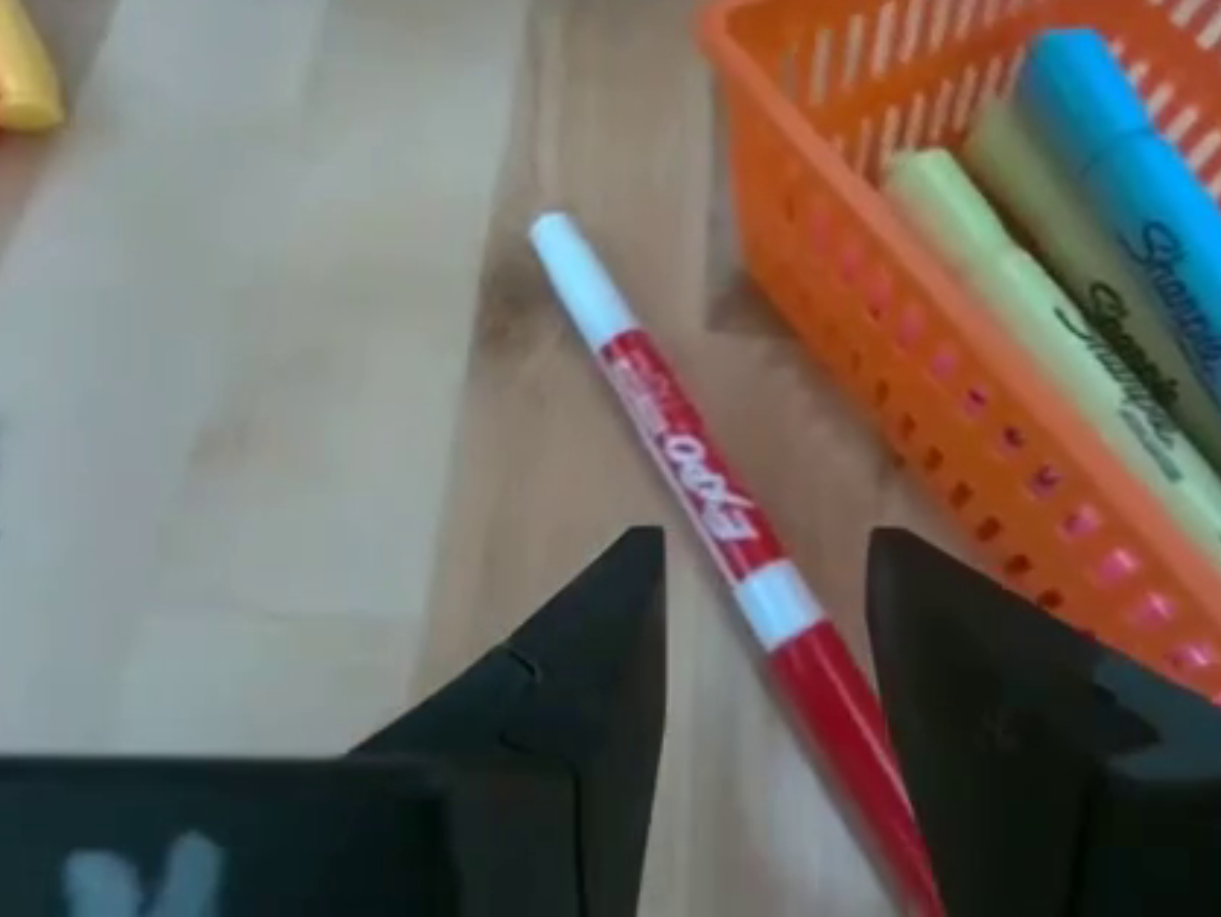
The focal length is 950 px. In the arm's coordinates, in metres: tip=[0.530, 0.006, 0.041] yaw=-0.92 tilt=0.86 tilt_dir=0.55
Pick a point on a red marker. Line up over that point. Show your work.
Red marker: pixel (828, 693)
Where the gripper would land: (706, 657)
Gap right in the picture ≈ 0.017 m
Gap up in the picture ≈ -0.007 m
Picture right, in the arm's axes = (cos(yaw), sin(yaw)) = (cos(-0.92), sin(-0.92)) = (0.606, -0.796)
Picture up, in the arm's axes = (-sin(yaw), cos(yaw)) = (0.796, 0.606)
Move = gap right · picture right + gap up · picture up = 0.017 · (0.606, -0.796) + (-0.007) · (0.796, 0.606) = (0.005, -0.018) m
Goal = tip + move = (0.530, 0.006) + (0.005, -0.018) = (0.535, -0.012) m
Distance to move = √(0.005² + (-0.018)²) = 0.019 m
Lined up before moving (within 0.02 m)? 0.019 < 0.02, so yes
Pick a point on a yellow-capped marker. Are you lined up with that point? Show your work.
Yellow-capped marker: pixel (4, 39)
Where the gripper would land: (706, 657)
Gap right in the picture ≈ -0.139 m
Gap up in the picture ≈ 0.112 m
Picture right, in the arm's axes = (cos(yaw), sin(yaw)) = (cos(-0.92), sin(-0.92)) = (0.606, -0.796)
Picture up, in the arm's axes = (-sin(yaw), cos(yaw)) = (0.796, 0.606)
Move = gap right · picture right + gap up · picture up = -0.139 · (0.606, -0.796) + 0.112 · (0.796, 0.606) = (0.005, 0.179) m
Goal = tip + move = (0.530, 0.006) + (0.005, 0.179) = (0.535, 0.185) m
Distance to move = √(0.005² + 0.179²) = 0.179 m
Lined up (within 0.02 m)? 0.179 ≥ 0.02, so no
